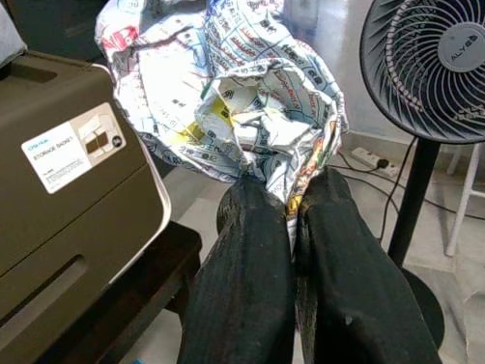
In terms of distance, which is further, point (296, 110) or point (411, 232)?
point (411, 232)

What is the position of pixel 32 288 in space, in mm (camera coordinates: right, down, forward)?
(-176, 90, 340)

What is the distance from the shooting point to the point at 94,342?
0.453 m

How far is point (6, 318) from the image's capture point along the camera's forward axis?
1.067 ft

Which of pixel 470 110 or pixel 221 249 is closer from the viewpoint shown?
pixel 221 249

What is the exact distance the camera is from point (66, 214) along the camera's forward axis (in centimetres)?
36.0

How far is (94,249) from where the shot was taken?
386mm

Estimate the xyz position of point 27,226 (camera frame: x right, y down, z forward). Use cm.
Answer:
(-17.7, 3.6, 33.2)

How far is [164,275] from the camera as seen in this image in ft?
1.731

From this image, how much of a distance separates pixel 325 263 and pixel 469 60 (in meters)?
0.516

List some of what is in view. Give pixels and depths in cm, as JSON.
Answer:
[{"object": "crumpled paper", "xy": [232, 79], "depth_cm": 9.2}]

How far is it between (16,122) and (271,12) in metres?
0.297

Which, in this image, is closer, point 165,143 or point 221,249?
point 221,249

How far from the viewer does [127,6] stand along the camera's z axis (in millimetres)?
106

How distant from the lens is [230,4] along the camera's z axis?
101 millimetres

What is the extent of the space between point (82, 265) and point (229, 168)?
1.086 ft

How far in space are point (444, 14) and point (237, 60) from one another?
487 millimetres

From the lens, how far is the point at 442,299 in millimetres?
950
